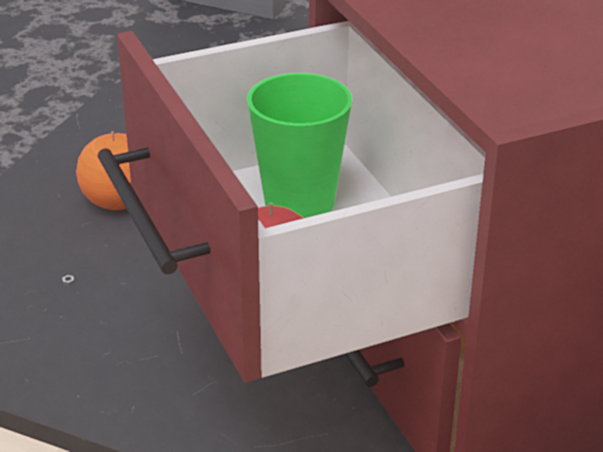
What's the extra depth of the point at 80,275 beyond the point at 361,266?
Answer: 37.4 centimeters
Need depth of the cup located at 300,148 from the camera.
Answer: 90.2 centimeters
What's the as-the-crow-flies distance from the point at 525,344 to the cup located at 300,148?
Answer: 21.1 centimeters
